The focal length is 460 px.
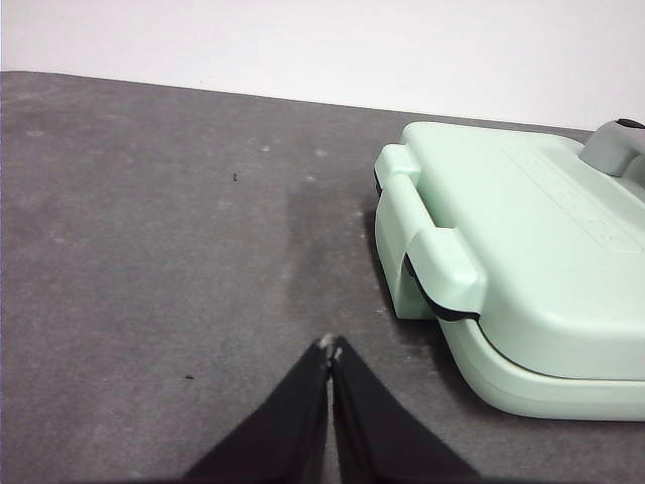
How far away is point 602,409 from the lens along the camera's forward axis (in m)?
0.228

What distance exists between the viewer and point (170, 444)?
219 millimetres

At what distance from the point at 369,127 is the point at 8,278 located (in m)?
0.463

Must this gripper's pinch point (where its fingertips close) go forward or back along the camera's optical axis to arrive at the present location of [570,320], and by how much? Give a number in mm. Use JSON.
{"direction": "forward", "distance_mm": 75}

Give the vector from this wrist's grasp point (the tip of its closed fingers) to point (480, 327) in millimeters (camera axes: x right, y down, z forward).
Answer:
(74, 12, 105)

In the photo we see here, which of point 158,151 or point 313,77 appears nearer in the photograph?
point 158,151

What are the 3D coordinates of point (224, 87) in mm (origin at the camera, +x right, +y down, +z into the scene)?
(-154, -226, 668)

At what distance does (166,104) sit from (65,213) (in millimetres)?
286

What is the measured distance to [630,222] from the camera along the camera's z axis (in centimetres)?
27.4

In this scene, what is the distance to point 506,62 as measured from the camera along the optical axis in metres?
0.688

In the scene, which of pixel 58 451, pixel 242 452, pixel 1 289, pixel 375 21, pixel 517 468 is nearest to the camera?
pixel 242 452

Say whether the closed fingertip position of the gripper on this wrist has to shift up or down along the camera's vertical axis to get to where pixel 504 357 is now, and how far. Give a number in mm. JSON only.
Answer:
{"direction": "down", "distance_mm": 25}

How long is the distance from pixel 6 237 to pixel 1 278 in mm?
49

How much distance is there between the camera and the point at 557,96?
72.8 cm

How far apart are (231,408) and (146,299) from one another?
0.331 ft

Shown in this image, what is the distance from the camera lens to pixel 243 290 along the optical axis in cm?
31.5

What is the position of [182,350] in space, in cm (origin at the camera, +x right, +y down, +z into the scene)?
(-8.5, 6.3, 26.6)

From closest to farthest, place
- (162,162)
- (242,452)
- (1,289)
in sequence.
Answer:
1. (242,452)
2. (1,289)
3. (162,162)

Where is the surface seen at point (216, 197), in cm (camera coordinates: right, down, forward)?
(-10.3, -4.1, 41.6)

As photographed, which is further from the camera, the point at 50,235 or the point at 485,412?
the point at 50,235

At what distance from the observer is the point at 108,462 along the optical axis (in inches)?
8.20

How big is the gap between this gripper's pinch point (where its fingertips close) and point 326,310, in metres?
0.188

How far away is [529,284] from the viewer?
21.2 cm

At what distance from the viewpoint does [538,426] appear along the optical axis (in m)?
0.255

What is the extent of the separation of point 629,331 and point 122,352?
0.835 ft

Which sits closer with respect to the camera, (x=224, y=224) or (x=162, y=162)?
(x=224, y=224)

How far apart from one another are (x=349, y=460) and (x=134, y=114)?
558mm
